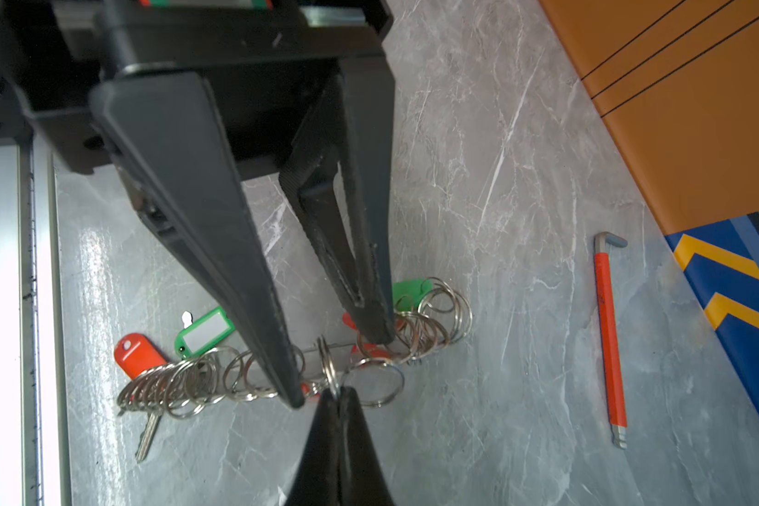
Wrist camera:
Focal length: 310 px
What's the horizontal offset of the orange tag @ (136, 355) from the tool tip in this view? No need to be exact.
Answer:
0.14 meters to the left
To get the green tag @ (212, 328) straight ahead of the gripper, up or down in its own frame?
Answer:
down
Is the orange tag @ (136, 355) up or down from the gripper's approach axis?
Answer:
down
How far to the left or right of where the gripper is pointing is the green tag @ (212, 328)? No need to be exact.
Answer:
0.09 meters to the left
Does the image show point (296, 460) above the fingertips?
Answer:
no
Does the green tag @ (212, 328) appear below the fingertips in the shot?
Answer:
no
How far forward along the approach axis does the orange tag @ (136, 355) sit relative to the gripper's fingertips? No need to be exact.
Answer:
0.10 meters
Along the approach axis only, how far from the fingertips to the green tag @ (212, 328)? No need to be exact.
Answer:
0.12 meters
